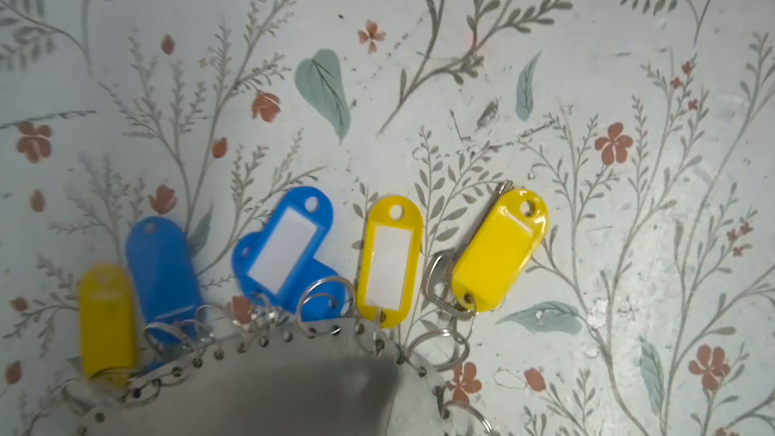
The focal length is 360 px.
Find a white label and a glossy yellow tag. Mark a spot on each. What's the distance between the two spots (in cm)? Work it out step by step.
White label: pixel (276, 260), depth ≈ 14.5 cm
Glossy yellow tag: pixel (498, 253), depth ≈ 13.8 cm
Gap across the image ≈ 8.7 cm
Depth gap = 14.5 - 13.8 = 0.7 cm
Total distance = sqrt(gap across the image^2 + depth gap^2) = sqrt(8.7^2 + 0.7^2) = 8.7 cm
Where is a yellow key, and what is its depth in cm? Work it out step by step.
Pixel: (105, 288)
Edge pixels: (80, 321), (134, 318)
Apparent size = sqrt((134 - 80)^2 + (321 - 318)^2) = 54 px
True size ≈ 2.2 cm
Depth = focal length * true size / apparent size = 360 * 2.2 / 54 = 14.7 cm
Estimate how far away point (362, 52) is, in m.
0.142
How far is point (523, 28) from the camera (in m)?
0.139
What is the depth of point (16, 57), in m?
0.150
